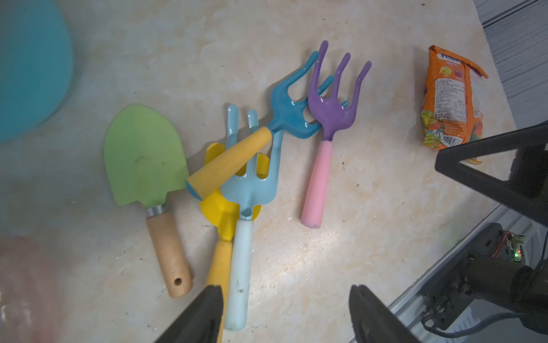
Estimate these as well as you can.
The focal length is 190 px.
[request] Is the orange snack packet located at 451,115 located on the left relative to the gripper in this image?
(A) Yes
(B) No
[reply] B
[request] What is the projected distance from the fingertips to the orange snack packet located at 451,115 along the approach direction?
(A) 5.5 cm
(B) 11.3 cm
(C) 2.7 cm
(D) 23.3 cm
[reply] D
